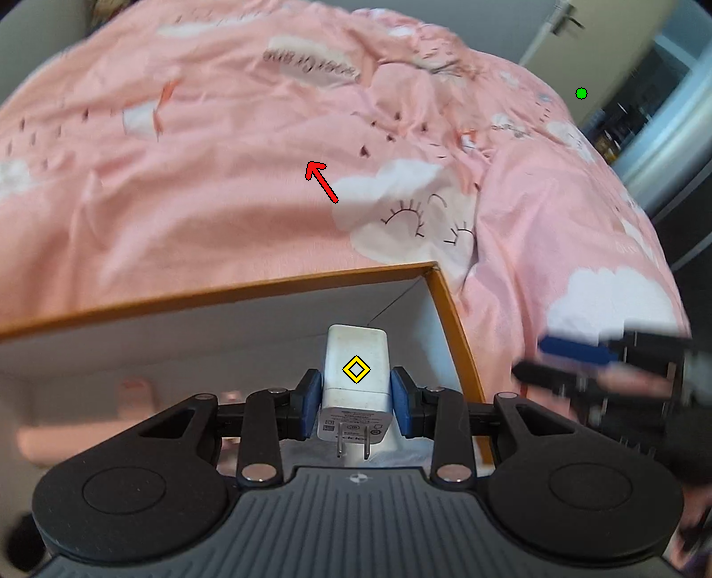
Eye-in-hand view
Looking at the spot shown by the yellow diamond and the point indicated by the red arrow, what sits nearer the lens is the spot shown by the yellow diamond.
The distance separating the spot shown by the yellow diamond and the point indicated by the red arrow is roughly 222 mm.
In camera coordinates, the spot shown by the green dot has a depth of 1584 mm.
